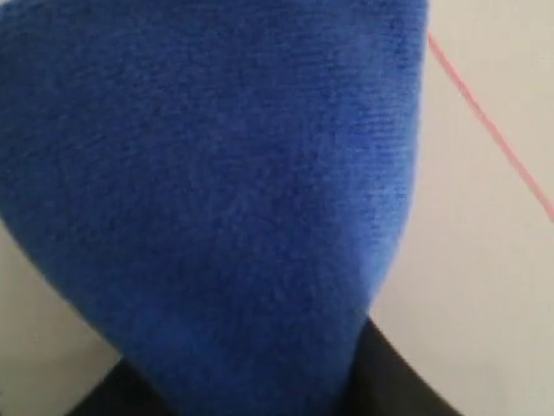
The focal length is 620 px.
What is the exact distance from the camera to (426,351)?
5.08 inches

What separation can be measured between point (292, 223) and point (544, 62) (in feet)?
0.270

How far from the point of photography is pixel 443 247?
13.0cm

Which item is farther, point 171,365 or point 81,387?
point 81,387

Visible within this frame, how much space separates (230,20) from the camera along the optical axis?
0.072 metres

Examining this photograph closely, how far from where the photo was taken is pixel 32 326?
0.412 ft

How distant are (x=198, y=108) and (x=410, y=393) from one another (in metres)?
0.044

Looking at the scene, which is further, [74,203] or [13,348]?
[13,348]

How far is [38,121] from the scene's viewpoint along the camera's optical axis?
0.071m

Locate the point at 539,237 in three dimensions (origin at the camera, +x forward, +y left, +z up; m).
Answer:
(0.130, -0.054, -0.006)

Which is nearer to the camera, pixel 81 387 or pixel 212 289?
pixel 212 289

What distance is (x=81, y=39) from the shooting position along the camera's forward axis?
0.229 feet

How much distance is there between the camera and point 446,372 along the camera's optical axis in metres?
0.129

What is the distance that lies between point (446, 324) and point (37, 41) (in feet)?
0.314

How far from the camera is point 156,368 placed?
0.259 ft

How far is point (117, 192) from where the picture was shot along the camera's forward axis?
0.073 metres

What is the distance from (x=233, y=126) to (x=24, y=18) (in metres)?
0.026

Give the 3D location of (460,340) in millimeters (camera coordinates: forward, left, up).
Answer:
(129, -37, -27)

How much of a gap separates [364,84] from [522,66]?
0.221ft

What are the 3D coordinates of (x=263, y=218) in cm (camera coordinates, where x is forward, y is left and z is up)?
(7.6, 0.2, -0.1)

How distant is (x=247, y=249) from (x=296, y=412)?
2.4 cm
